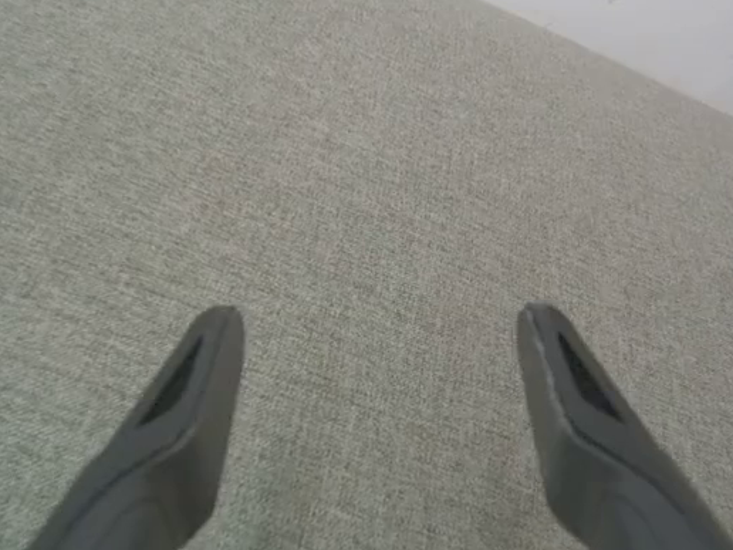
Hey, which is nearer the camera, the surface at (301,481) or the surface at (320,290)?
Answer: surface at (301,481)
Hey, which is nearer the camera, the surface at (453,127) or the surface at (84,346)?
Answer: surface at (84,346)
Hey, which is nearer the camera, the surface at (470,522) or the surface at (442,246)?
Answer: surface at (470,522)
